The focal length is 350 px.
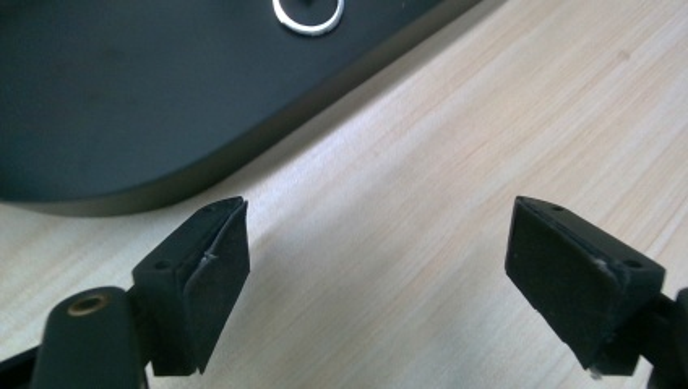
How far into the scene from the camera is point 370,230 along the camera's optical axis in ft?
0.439

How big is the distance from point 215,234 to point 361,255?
6.5cm

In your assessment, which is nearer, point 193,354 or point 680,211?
point 193,354

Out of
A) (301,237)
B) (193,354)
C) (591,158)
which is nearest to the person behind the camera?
(193,354)

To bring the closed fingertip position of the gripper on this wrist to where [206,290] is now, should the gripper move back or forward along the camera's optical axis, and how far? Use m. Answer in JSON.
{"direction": "back", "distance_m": 0.041}

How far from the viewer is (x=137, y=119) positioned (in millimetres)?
129

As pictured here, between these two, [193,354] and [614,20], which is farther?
[614,20]

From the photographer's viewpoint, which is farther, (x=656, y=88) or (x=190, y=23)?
(x=656, y=88)

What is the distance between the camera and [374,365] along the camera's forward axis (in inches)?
4.89

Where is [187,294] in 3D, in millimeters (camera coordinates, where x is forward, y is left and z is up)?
(65, 29, -18)

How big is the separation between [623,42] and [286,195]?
179 millimetres

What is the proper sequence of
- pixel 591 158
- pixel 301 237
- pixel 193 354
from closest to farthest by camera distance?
pixel 193 354 → pixel 301 237 → pixel 591 158

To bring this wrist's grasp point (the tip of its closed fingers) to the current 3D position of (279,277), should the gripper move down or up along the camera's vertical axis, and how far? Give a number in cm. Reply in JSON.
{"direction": "down", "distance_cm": 2.2}

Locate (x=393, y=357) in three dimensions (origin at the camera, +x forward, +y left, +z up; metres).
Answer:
(0.126, -0.018, -0.058)

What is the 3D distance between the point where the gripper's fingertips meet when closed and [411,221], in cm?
2.9

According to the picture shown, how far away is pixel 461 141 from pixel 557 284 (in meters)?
0.080

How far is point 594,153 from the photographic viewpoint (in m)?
0.155

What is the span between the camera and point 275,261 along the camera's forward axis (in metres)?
0.126

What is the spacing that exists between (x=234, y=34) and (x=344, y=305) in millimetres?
114

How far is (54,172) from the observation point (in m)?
0.121

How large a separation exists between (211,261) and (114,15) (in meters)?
0.120

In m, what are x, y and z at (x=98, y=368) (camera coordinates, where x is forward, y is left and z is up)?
(0.048, 0.034, -0.024)

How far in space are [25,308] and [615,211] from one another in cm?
22.5

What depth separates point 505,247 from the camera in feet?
0.460

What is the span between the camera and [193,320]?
0.220 feet

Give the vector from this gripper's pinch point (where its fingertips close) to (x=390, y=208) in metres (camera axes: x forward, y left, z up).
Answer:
(0.023, -0.008, 0.002)

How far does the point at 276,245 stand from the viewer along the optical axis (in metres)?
0.128
